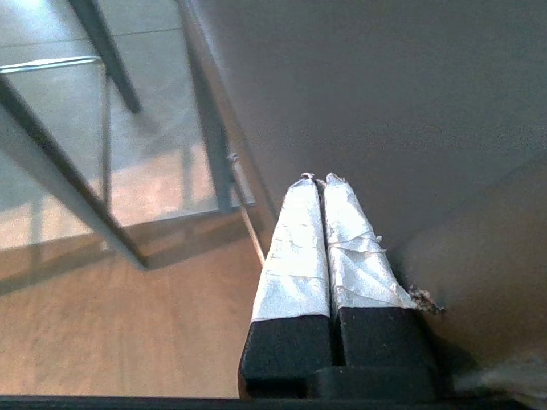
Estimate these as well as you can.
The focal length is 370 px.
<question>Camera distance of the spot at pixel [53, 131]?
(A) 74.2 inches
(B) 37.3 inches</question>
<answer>B</answer>
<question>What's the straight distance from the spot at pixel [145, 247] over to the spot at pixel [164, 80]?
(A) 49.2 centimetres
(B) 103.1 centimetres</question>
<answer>A</answer>
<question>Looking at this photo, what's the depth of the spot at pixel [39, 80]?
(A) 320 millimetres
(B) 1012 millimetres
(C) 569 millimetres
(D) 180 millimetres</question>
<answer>B</answer>
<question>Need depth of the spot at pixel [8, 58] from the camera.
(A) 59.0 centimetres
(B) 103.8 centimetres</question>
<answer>B</answer>
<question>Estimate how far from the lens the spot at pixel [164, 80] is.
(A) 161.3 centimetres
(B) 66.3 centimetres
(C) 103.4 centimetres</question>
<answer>C</answer>
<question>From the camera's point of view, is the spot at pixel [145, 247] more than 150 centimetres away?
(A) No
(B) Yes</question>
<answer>A</answer>
